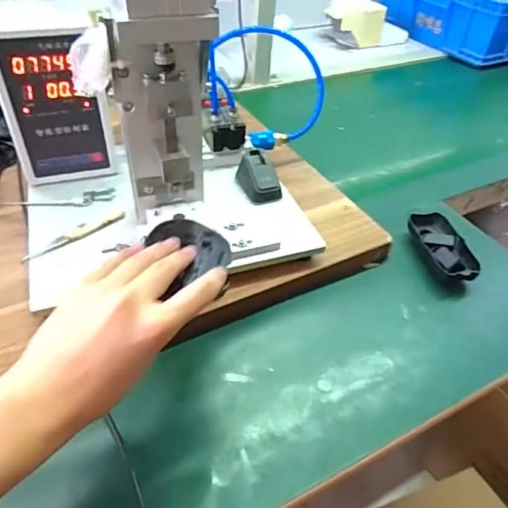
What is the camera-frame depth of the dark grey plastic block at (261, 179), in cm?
56.6
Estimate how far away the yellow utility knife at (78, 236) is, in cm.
49.6
